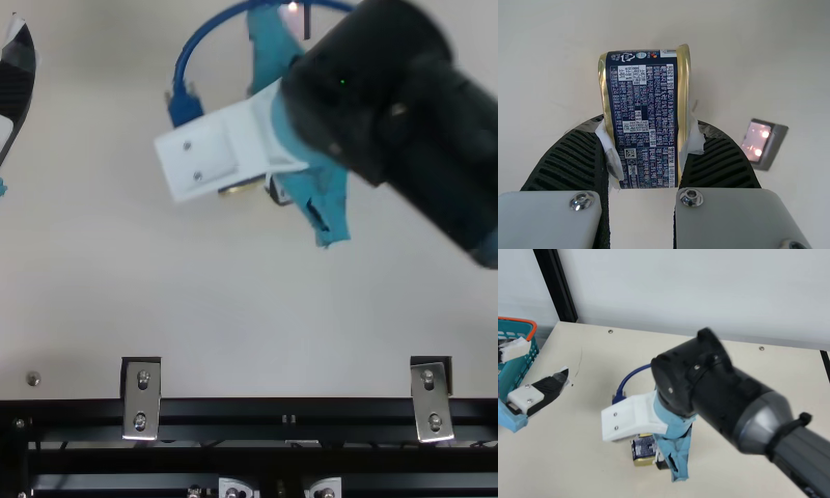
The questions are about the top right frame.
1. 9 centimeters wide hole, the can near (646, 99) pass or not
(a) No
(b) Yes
b
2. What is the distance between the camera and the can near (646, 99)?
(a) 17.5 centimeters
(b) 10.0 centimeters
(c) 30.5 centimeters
b
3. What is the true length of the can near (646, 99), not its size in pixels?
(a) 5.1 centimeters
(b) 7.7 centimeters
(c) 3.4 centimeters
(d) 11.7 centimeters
b
